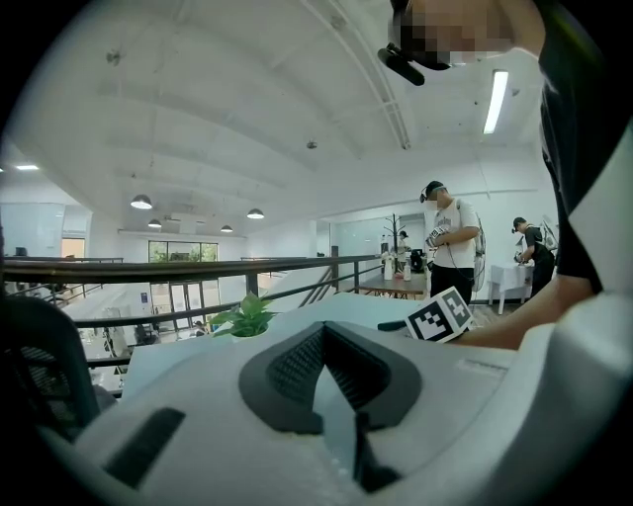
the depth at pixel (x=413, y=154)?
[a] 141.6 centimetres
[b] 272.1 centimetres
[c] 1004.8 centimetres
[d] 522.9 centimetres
[b]
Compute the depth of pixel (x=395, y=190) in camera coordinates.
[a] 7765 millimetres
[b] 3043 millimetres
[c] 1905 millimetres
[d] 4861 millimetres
[b]
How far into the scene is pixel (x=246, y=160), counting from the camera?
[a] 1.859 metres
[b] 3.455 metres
[b]
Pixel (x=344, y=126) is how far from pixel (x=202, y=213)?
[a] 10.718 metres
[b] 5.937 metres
[b]
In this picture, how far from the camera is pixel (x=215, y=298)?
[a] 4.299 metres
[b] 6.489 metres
[b]
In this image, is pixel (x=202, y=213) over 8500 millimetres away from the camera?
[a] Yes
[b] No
[b]
